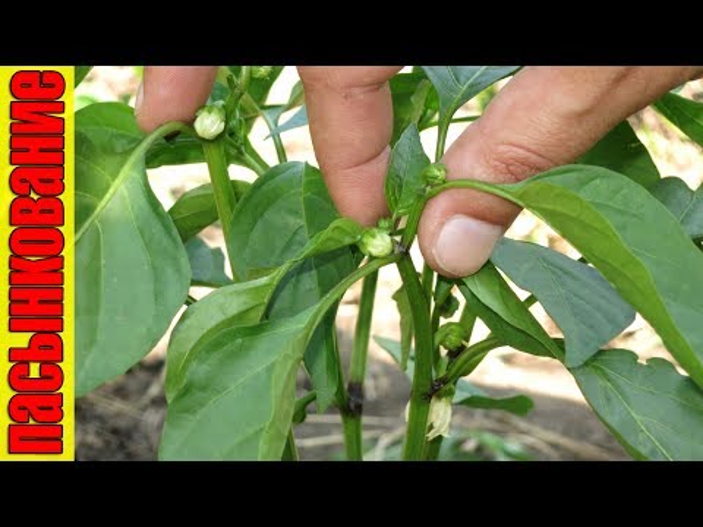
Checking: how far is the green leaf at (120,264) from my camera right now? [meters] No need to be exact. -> 0.31 m
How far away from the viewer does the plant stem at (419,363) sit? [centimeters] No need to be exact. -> 32 cm
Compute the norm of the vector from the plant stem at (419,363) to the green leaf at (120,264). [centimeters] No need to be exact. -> 7 cm
